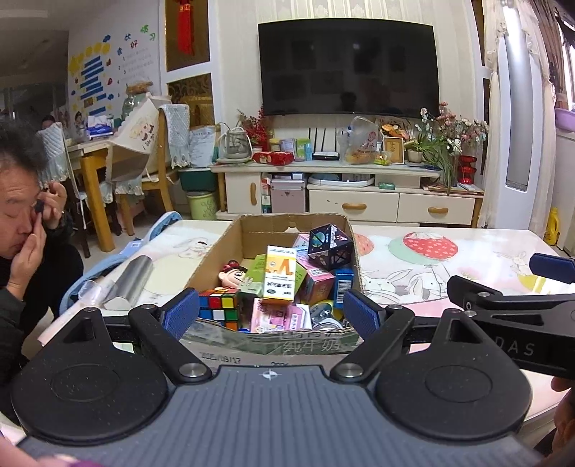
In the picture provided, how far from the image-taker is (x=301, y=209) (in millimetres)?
1522

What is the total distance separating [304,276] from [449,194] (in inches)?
54.40

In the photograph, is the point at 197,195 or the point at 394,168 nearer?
the point at 394,168

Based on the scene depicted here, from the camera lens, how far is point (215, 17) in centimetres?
142.1

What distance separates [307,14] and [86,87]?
209.9 centimetres

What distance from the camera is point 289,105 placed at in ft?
5.13

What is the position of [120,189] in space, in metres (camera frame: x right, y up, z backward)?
(-1.010, 0.252, -1.539)

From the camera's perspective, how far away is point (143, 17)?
1484 mm

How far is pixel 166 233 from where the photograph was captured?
663 millimetres

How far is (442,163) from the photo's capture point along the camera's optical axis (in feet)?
4.32

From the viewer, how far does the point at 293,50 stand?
1407mm

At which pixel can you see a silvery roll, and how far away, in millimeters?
(131, 278), 421 millimeters

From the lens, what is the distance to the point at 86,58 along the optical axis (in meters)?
1.71

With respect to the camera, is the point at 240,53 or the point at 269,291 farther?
the point at 240,53

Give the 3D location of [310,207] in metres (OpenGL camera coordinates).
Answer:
(0.208, 0.118, -1.515)

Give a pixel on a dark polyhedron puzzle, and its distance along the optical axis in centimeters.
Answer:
(329, 246), 35.2 centimeters

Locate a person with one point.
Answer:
(25, 223)

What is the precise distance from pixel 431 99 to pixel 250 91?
3.891 feet

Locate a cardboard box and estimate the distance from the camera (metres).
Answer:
[230,248], 0.451 metres

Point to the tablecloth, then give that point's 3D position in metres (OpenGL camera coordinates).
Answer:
[431,266], at (0.316, -0.076, -0.465)

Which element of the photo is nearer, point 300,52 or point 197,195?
point 300,52

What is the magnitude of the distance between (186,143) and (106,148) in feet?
1.78
